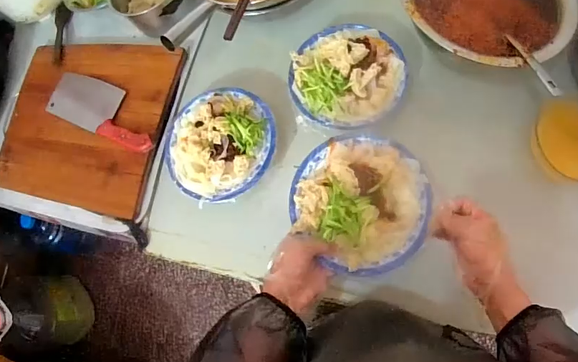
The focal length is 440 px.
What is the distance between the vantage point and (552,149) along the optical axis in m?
0.627

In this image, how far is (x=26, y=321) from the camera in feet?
4.007

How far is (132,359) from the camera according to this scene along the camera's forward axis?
142.2cm

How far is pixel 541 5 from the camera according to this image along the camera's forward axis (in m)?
0.545

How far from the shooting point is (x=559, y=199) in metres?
0.627

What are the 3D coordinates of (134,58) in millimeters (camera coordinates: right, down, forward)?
(-283, -224, 742)

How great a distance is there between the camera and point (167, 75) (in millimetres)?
707

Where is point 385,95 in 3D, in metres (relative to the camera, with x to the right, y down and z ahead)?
(0.134, -0.124, 0.612)

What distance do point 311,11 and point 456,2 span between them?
10.53 inches

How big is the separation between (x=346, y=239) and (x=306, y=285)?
0.075 meters

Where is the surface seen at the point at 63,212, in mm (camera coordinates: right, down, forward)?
(-402, 38, 705)

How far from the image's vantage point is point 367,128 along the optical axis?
0.643 metres

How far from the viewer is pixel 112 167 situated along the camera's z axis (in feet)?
2.264

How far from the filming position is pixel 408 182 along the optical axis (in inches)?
20.30
